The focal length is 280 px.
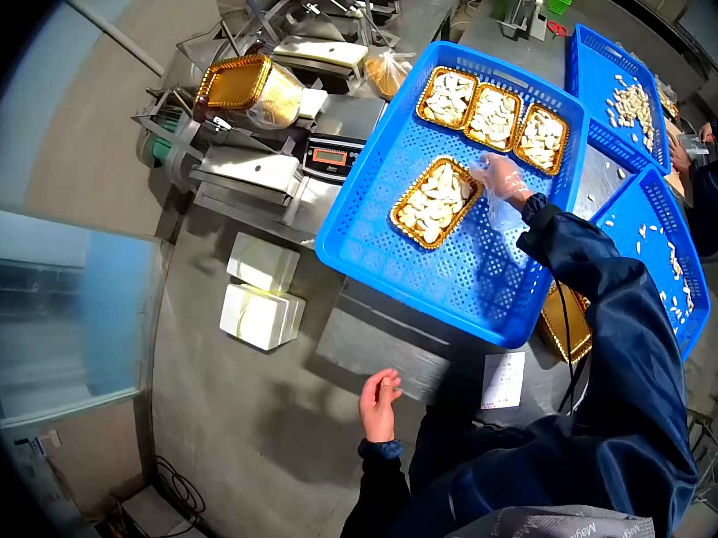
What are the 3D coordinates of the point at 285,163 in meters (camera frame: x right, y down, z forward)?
(-0.168, -0.235, 0.571)

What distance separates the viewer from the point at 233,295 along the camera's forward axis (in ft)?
3.919

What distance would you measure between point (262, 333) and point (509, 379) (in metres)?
0.960

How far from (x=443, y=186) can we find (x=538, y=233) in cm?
24.4

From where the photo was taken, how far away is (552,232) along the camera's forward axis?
31.5cm

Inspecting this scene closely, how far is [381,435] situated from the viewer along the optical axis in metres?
0.375

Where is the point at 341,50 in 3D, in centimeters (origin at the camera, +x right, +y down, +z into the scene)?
(-6.6, -60.5, 58.7)

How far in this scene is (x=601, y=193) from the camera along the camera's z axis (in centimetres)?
54.5

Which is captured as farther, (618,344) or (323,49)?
(323,49)

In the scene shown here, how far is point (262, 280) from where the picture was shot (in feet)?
4.201

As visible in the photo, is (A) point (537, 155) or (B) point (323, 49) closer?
(A) point (537, 155)

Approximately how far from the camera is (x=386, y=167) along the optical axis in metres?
0.570

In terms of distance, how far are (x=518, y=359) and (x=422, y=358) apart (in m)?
0.245

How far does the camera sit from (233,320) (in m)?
1.147

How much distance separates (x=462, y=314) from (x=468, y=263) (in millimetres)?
102

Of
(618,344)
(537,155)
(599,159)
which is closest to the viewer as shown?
(618,344)

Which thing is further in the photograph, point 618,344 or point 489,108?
point 489,108

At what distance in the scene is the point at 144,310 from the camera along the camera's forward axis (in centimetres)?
166.1

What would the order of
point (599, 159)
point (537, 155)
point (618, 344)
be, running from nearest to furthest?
point (618, 344) → point (537, 155) → point (599, 159)

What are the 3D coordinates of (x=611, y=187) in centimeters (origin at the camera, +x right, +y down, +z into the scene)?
(74.6, -25.0, 53.6)

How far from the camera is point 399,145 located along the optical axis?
0.566 m

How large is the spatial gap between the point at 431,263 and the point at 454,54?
0.524 metres

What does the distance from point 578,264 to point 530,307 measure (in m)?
0.168
